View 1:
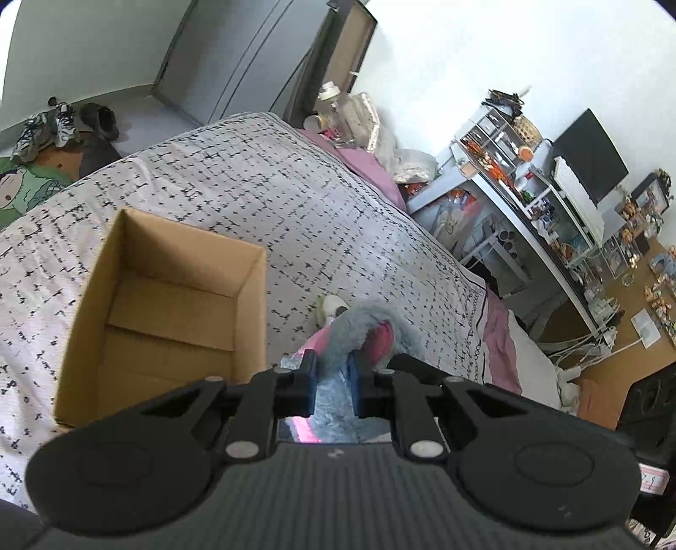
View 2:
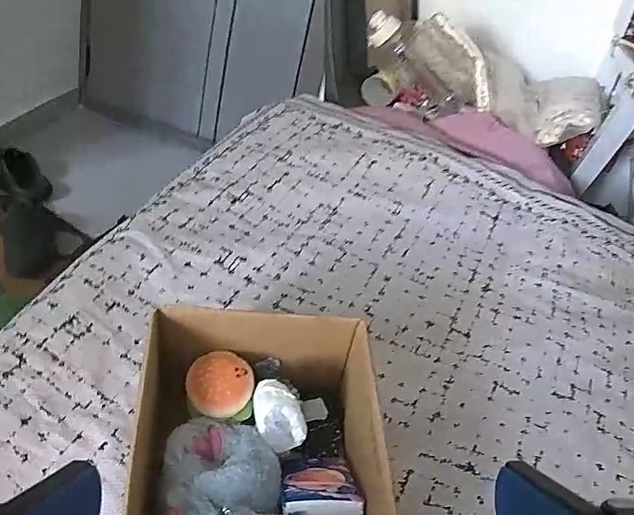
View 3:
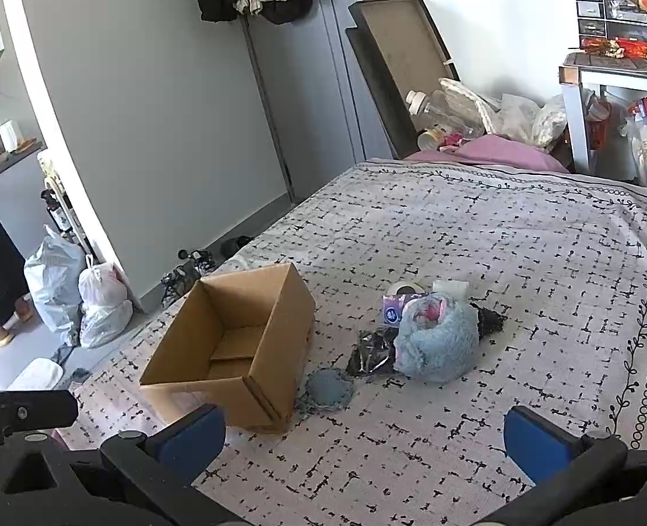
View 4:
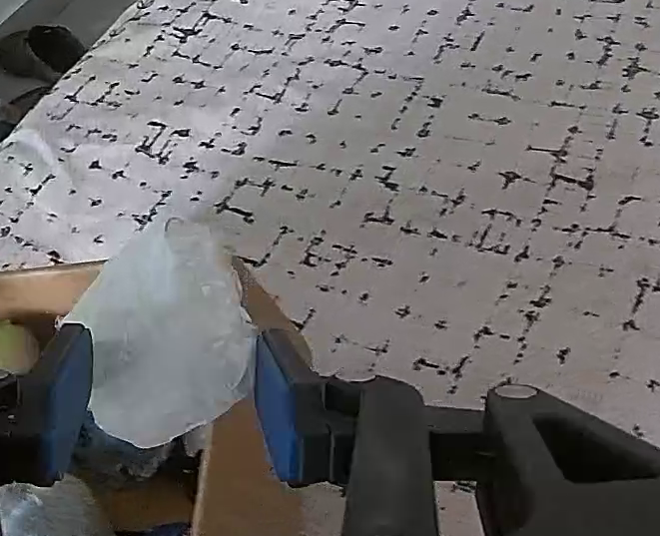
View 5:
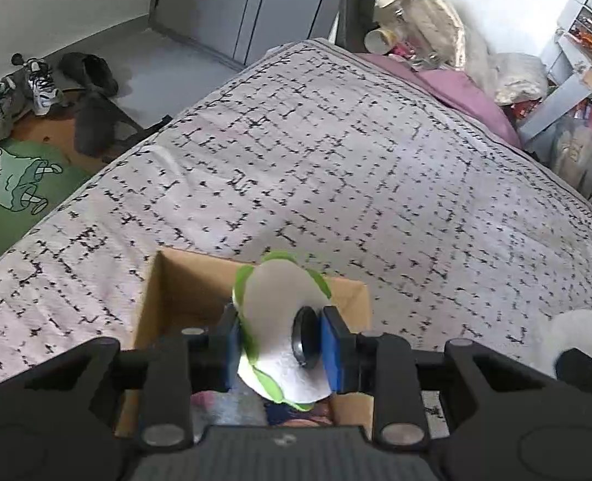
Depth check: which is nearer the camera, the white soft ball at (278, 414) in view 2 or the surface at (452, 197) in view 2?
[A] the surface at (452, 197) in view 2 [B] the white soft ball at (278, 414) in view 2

B

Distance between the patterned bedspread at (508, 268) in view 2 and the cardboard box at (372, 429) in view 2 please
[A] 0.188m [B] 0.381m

B

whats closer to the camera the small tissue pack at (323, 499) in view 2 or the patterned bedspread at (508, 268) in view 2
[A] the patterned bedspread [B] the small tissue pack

B

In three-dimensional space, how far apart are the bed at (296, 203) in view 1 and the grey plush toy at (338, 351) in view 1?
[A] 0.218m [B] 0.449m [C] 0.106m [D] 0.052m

B

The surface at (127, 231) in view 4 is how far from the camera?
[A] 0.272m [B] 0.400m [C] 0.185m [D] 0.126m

B

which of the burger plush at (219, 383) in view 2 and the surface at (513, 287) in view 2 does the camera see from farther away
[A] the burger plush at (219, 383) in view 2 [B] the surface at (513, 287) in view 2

B

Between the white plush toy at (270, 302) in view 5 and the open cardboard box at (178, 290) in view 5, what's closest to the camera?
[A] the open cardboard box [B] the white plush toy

B

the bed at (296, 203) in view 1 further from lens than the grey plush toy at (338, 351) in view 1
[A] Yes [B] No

A

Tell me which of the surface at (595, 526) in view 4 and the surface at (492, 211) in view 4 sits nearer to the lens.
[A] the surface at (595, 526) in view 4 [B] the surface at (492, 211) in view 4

A

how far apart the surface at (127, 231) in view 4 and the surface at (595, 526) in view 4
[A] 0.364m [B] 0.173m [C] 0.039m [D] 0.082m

A

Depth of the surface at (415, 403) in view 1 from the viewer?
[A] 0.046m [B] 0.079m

B

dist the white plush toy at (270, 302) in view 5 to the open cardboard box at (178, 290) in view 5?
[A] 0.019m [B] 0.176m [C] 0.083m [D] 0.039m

B

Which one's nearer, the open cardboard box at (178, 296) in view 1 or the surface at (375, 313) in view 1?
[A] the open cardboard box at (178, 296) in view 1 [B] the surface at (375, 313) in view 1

B

